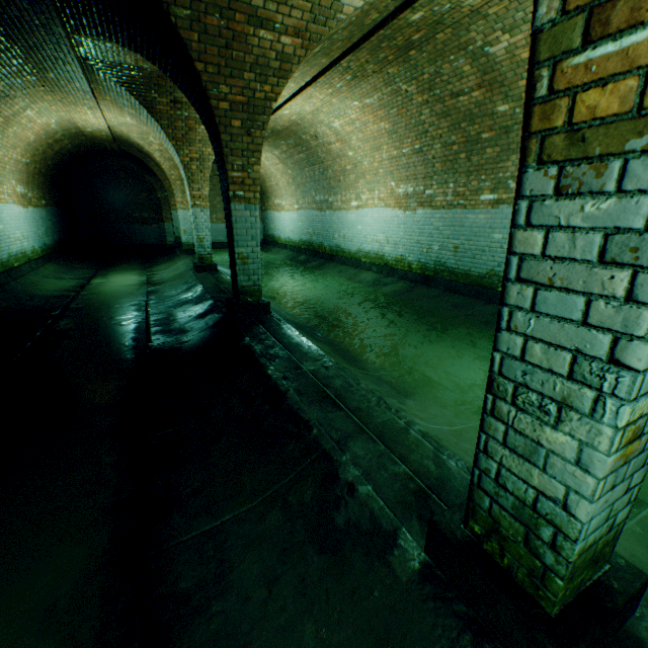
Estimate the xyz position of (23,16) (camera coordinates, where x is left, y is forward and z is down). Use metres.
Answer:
(4.22, 4.55, -4.32)

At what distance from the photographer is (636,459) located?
112 centimetres

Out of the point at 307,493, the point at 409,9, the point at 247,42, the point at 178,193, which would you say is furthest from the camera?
the point at 178,193

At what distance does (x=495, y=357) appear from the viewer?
1.27 meters

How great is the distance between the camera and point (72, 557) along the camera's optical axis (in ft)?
6.93

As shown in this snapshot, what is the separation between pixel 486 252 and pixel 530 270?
251 inches

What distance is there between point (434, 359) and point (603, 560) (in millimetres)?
3798

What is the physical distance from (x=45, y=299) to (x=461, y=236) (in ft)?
32.4

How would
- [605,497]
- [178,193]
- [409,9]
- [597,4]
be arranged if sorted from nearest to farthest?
[597,4]
[605,497]
[409,9]
[178,193]

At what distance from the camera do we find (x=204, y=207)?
30.3ft

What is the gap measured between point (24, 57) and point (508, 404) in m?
9.38

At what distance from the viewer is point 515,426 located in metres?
1.23

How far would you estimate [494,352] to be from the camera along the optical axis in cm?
127

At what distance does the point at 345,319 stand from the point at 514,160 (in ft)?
14.1

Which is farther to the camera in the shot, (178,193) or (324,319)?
(178,193)

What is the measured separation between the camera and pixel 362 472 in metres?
2.20

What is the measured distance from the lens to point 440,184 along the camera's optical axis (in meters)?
7.45

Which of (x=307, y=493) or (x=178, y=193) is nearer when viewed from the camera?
(x=307, y=493)

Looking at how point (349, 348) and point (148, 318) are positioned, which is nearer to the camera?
point (349, 348)

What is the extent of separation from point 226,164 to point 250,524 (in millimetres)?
4539

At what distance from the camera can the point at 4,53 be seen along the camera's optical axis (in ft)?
18.7

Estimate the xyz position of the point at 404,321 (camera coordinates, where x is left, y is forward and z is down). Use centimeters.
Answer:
(-172, 693, -5)

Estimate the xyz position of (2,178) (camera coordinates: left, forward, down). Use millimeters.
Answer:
(8674, 8742, -3920)
